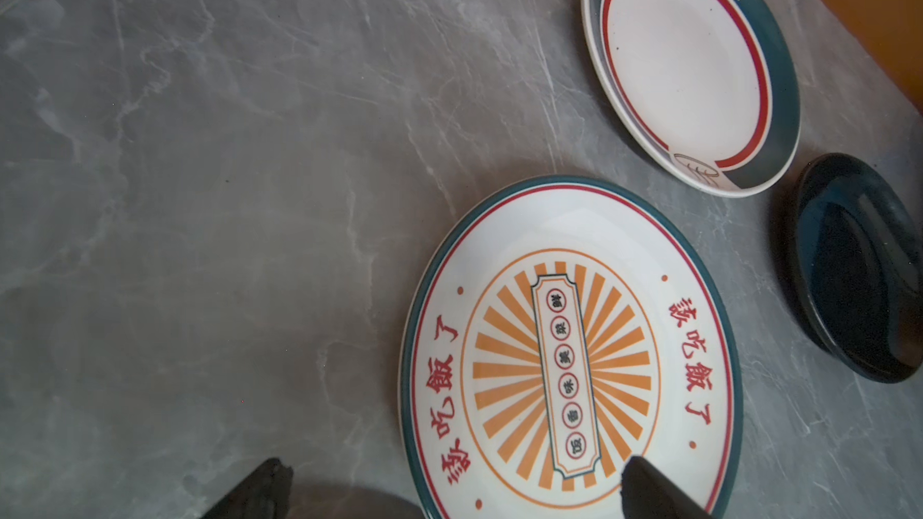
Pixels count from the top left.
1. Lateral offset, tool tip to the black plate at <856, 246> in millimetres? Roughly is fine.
right by 306
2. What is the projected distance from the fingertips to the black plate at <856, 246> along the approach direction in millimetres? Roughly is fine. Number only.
180
